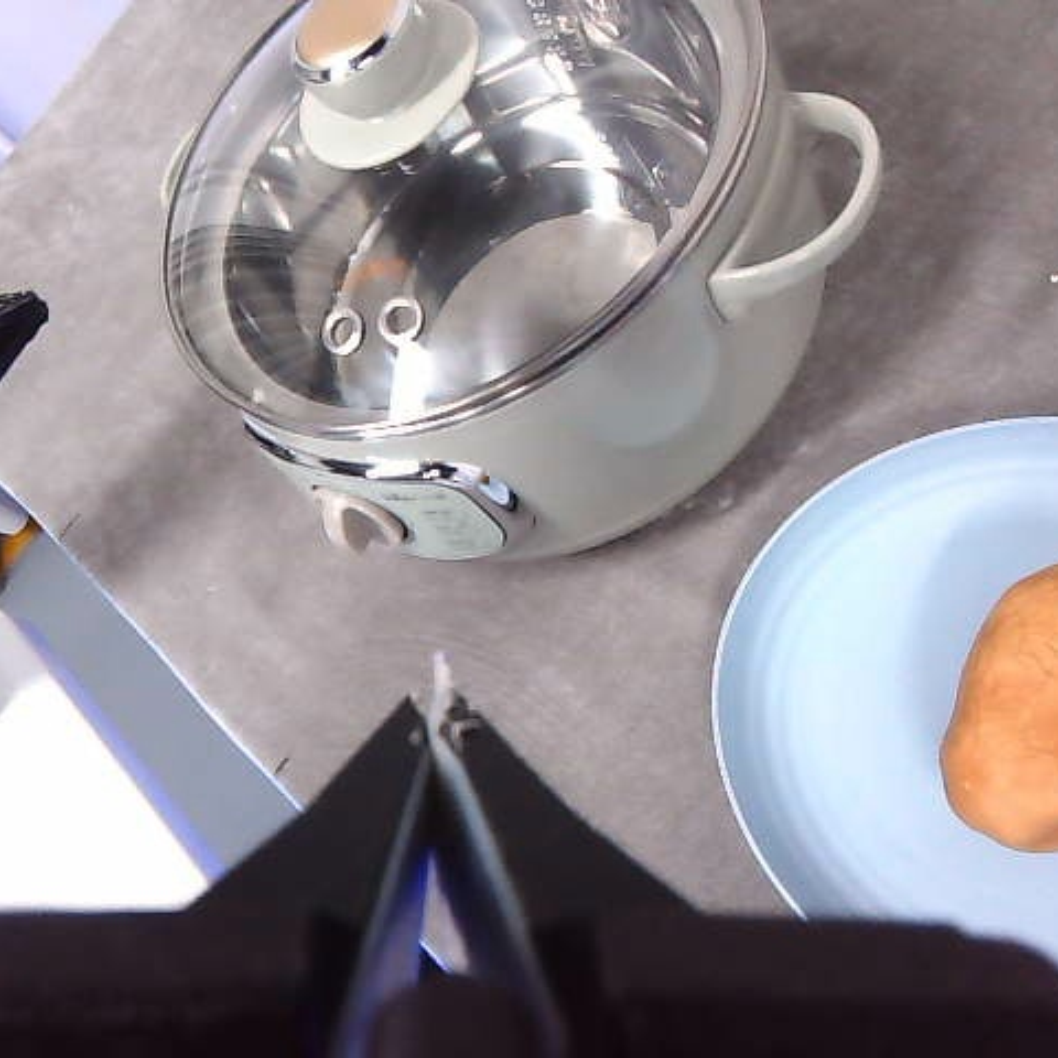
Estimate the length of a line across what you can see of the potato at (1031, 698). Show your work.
True span ~ 8.0 cm
Opposite edges: (1031, 576), (1031, 849)
Span in pixels = 849 - 576 = 273 px
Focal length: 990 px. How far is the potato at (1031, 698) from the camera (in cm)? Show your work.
Distance = focal length * true span / span in pixels = 990 * 8.0 / 273 = 29.0 cm
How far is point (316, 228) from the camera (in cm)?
45.1
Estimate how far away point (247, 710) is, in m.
0.473
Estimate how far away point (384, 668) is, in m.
0.449
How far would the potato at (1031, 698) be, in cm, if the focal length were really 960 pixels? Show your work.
Distance = focal length * true span / span in pixels = 960 * 8.0 / 273 = 28.1 cm
